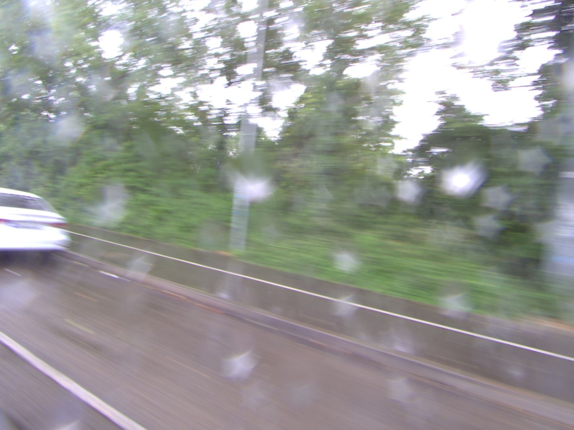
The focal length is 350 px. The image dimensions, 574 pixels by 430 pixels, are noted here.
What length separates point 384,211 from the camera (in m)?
12.3

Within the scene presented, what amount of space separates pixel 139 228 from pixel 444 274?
10258mm

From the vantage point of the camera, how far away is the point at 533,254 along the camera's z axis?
25.6 ft

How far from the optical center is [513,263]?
9.85 m

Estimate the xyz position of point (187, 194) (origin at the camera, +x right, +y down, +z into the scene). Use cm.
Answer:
(-368, -72, 1333)

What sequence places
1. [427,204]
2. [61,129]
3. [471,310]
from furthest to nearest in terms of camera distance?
[61,129]
[427,204]
[471,310]

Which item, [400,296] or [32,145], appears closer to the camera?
[400,296]

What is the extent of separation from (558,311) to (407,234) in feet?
11.6

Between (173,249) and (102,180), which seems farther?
(102,180)

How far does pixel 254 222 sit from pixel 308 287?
10.9 feet

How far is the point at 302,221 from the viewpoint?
10.5 m

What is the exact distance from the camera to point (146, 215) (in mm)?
13208

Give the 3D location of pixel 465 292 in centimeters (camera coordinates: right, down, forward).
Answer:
(359, 150, 691)

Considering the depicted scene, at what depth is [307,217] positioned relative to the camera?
33.8ft

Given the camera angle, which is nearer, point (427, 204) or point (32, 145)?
point (427, 204)

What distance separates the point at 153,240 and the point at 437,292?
9.18 metres

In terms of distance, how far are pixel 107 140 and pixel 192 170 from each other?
176 inches

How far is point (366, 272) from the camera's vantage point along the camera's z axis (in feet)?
26.4

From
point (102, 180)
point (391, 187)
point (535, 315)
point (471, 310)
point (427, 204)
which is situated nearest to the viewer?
point (471, 310)

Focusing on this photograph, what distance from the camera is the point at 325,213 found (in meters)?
9.88

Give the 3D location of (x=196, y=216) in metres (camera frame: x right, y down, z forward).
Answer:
(-3.12, 0.07, 12.45)

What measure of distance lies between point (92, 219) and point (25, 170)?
23.2 ft

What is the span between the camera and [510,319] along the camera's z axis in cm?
644
